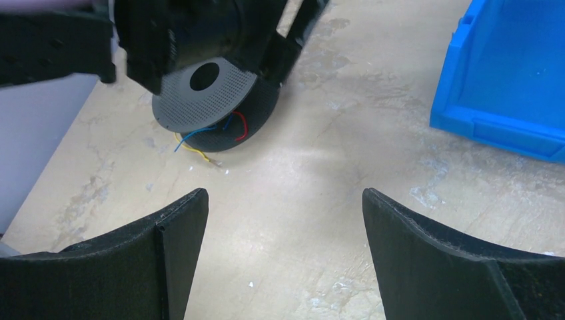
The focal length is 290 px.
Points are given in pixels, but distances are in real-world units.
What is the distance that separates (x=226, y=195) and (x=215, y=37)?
0.834ft

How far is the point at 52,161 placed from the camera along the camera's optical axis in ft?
2.066

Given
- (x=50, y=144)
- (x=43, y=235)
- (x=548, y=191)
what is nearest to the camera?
(x=548, y=191)

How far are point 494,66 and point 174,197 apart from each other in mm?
473

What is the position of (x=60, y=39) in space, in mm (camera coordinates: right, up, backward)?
(-121, 67, -152)

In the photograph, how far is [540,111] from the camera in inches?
12.09

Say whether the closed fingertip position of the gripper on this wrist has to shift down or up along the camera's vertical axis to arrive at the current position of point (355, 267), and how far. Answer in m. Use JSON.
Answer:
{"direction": "down", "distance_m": 0.096}

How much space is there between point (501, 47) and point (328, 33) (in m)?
0.241

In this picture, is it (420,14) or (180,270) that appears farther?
(420,14)

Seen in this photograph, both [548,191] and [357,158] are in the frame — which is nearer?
[548,191]

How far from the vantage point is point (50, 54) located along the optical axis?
15.6 centimetres

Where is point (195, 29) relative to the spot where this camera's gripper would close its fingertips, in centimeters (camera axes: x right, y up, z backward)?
(-5.9, 10.4, -3.8)

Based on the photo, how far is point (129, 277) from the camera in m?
0.075

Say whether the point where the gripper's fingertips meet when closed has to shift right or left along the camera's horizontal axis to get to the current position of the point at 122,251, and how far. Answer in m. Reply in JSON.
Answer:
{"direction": "left", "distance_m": 0.040}

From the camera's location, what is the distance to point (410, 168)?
33.6 centimetres

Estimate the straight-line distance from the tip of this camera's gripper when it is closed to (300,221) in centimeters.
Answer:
21.7

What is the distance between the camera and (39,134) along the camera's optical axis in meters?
0.652

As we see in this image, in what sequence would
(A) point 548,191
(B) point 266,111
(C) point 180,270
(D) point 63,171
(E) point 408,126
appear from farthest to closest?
(D) point 63,171, (B) point 266,111, (E) point 408,126, (A) point 548,191, (C) point 180,270

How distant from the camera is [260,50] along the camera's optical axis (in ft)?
0.866

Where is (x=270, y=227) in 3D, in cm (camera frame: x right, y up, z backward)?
(-2.3, -8.0, -37.2)

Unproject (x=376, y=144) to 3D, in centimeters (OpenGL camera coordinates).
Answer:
(11.2, 2.6, -36.3)

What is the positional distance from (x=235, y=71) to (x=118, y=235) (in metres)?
0.367

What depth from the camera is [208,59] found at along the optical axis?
8.48 inches

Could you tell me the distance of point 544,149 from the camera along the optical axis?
26.0 centimetres

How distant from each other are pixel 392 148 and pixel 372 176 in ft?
0.141

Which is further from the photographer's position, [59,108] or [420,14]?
[59,108]

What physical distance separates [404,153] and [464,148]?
2.52 inches
